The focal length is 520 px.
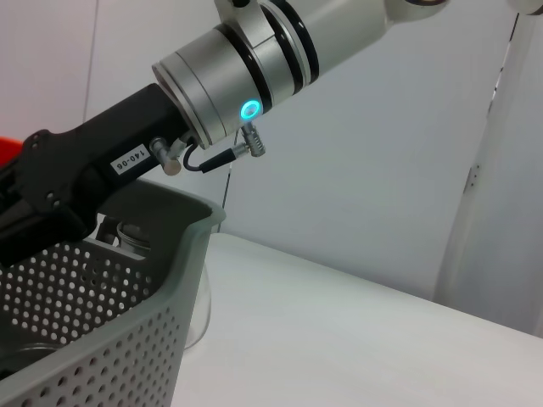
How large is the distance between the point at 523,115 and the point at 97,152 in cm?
72.7

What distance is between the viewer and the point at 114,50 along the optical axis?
22.47 inches

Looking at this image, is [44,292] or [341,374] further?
[341,374]

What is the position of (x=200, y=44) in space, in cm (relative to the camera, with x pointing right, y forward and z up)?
(-3.5, 28.0, 8.8)

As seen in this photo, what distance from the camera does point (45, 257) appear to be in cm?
43.3

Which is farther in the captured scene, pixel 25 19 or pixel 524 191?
pixel 524 191

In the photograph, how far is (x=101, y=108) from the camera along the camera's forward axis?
1.886ft

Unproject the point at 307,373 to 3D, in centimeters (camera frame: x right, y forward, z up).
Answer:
(4.3, 53.9, -17.4)

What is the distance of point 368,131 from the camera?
0.849 m

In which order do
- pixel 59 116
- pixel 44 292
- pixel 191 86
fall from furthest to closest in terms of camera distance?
pixel 59 116
pixel 44 292
pixel 191 86

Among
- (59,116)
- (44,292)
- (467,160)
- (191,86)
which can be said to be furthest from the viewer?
(467,160)

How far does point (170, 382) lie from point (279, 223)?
58.2cm

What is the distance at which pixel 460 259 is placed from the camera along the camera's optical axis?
87.6 centimetres

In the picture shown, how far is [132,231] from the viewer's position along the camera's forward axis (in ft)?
1.667

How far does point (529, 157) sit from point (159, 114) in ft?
2.340

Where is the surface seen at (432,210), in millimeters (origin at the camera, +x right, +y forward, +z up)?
(271, 846, -7)

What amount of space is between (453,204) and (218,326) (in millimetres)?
452

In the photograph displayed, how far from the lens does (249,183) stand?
3.040 ft

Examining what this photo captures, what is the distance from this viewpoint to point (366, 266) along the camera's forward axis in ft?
2.930

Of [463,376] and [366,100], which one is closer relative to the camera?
[463,376]

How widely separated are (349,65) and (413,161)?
18.6 cm

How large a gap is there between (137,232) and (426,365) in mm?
370

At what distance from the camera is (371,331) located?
67.1cm
